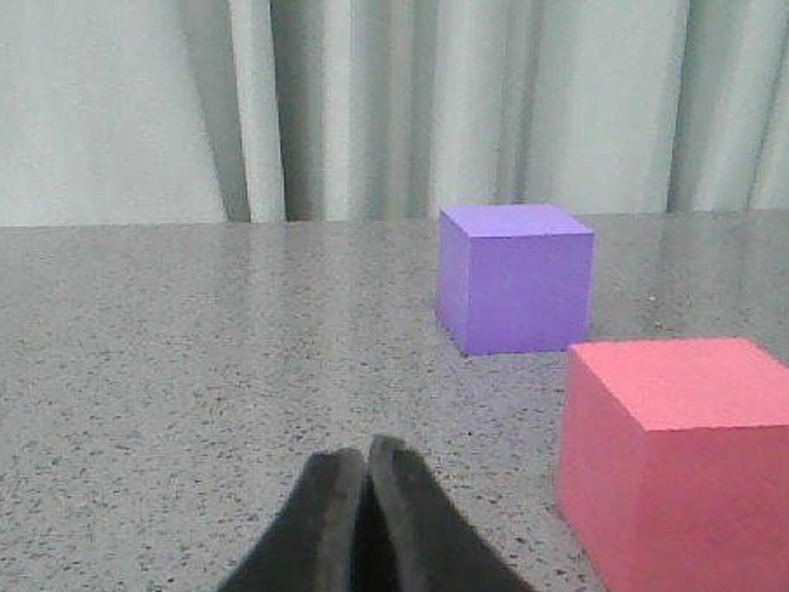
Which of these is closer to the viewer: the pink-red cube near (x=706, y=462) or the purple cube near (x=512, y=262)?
pink-red cube
